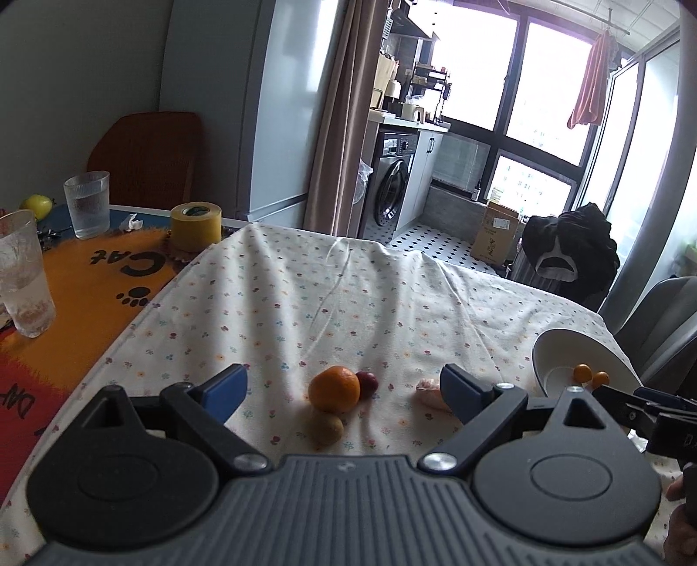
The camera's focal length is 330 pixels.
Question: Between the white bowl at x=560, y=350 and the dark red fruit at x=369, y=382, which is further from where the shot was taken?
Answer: white bowl

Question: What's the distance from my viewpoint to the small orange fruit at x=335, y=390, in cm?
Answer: 24.3

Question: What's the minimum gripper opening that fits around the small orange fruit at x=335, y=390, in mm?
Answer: 40

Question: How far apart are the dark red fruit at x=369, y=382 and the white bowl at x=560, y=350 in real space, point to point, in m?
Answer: 0.274

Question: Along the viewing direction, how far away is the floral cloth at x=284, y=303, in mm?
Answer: 364

